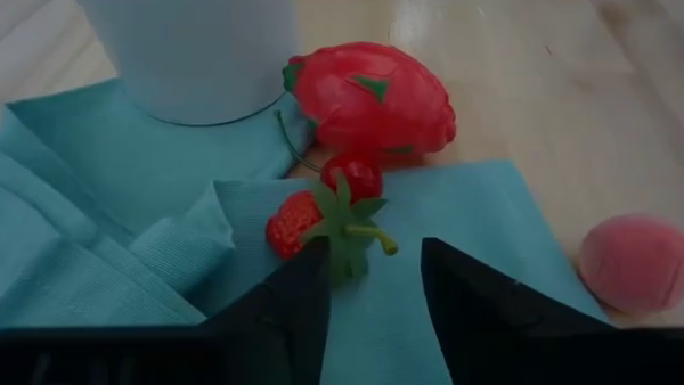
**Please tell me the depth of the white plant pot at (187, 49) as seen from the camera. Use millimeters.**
152 millimeters from the camera.

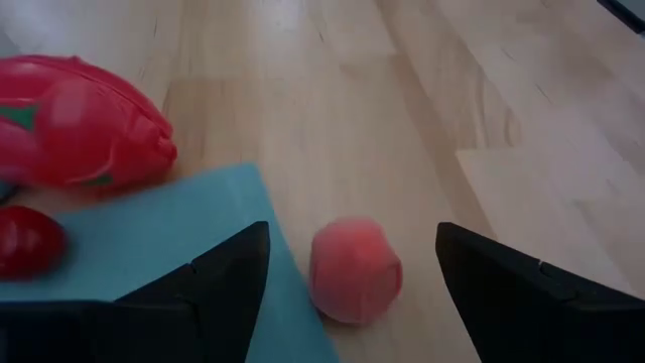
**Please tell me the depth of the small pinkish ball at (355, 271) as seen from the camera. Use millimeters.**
98 millimeters from the camera.

